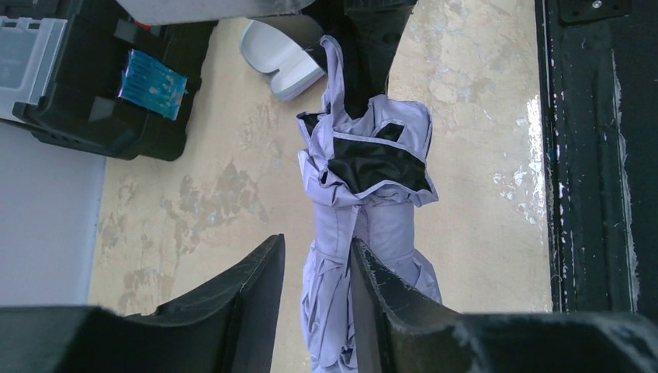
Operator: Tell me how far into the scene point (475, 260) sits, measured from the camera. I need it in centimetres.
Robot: 40.6 centimetres
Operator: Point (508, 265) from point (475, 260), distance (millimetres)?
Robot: 37 millimetres
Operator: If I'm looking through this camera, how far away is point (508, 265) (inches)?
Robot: 15.5 inches
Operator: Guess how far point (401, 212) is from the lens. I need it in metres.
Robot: 0.157 metres
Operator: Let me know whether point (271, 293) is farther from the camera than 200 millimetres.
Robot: No
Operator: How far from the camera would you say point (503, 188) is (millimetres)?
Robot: 409 millimetres
